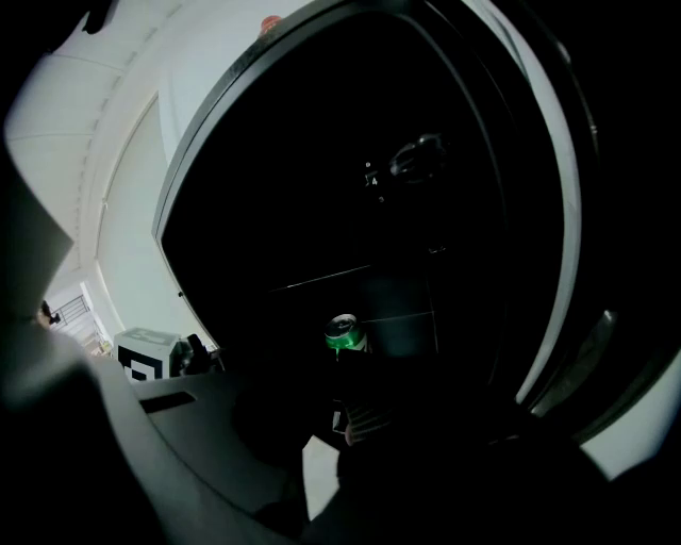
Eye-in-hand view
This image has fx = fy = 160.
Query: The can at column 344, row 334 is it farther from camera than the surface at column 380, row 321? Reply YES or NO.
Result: NO.
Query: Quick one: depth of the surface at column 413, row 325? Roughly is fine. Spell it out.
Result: Thirty-seven centimetres.
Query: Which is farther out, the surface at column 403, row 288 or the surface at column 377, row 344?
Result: The surface at column 377, row 344.
